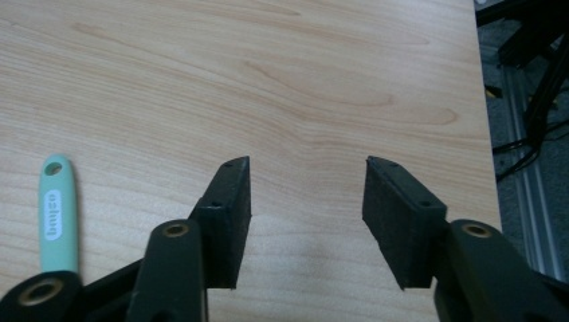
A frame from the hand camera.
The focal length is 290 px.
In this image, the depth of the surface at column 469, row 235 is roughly 6.5 cm.
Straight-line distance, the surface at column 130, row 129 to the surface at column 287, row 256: 10.9 cm.
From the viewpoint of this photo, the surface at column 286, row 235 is 14.4 cm away.
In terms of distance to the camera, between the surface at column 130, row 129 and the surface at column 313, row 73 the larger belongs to the surface at column 313, row 73.
